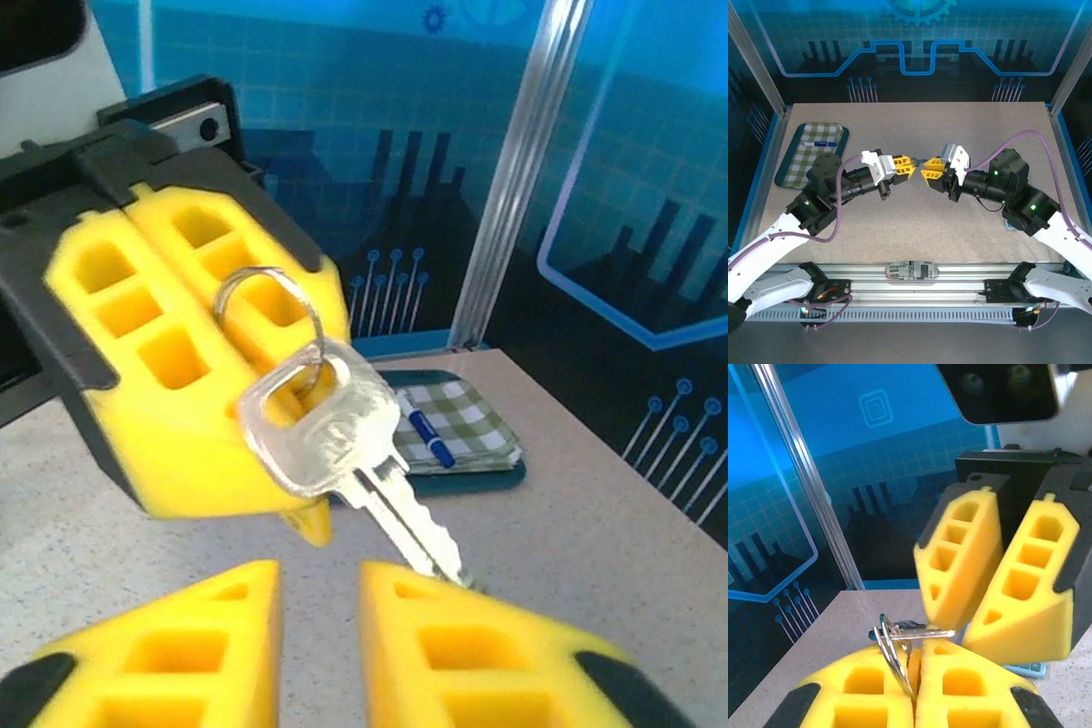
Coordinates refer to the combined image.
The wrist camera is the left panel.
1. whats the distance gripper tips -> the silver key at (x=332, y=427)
Distance is 2.6cm.
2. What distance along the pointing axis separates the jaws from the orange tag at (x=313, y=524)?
The orange tag at (x=313, y=524) is 2.2cm ahead.
